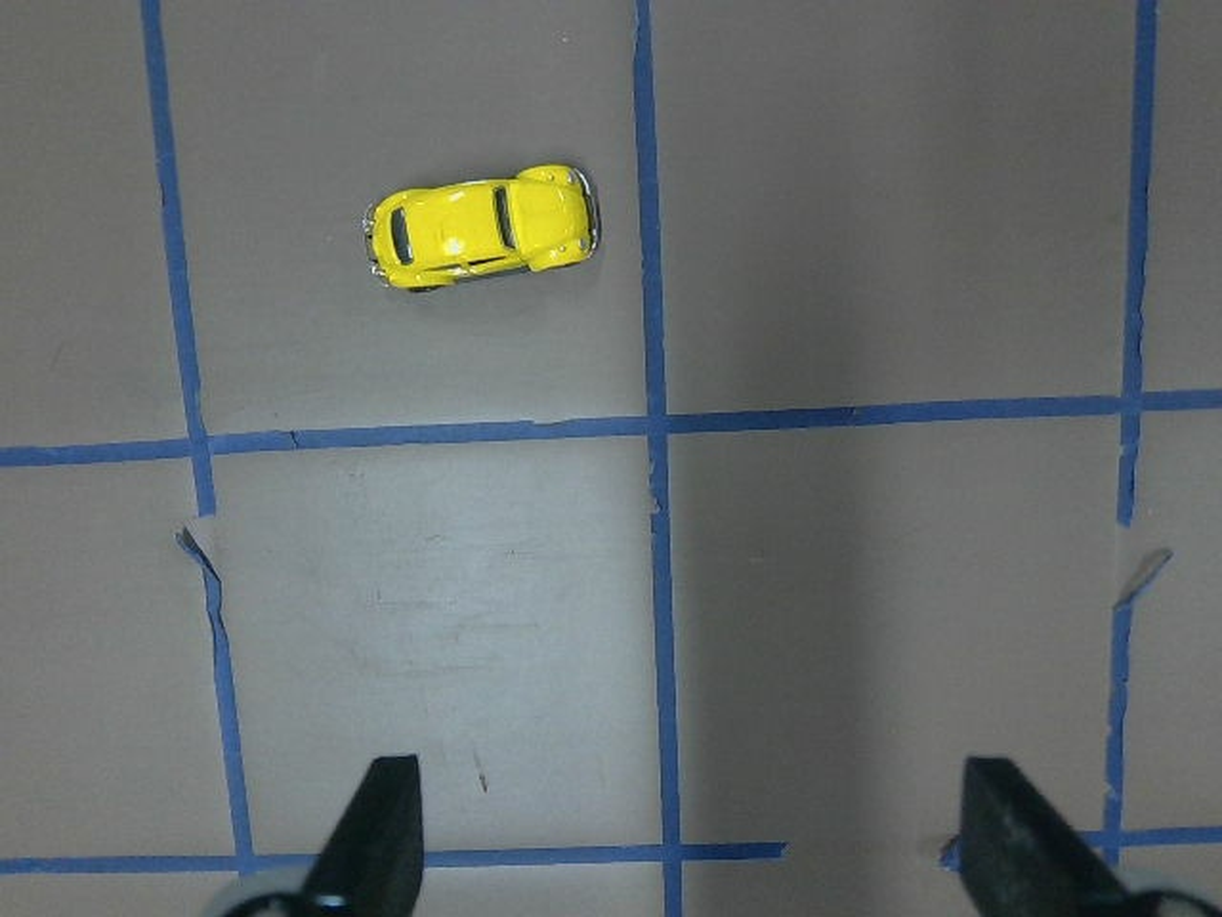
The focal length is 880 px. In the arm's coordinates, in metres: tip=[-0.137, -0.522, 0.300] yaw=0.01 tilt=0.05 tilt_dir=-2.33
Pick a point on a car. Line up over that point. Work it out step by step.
Car: pixel (531, 220)
Where the gripper would land: (659, 492)
Error right in the image ≈ -0.060 m
Error up in the image ≈ 0.134 m
Image right, in the arm's axes = (cos(yaw), sin(yaw)) = (cos(0.01), sin(0.01)) = (1.000, 0.010)
Image up, in the arm's axes = (-sin(yaw), cos(yaw)) = (-0.010, 1.000)
Move = error right * image right + error up * image up = -0.060 * (1.000, 0.010) + 0.134 * (-0.010, 1.000) = (-0.061, 0.133) m
Goal = tip + move = (-0.137, -0.522) + (-0.061, 0.133) = (-0.198, -0.389) m
Distance to move = sqrt((-0.061)^2 + 0.133^2) = 0.146 m
Already lined up (within 0.02 m)? 0.146 >= 0.02, so no
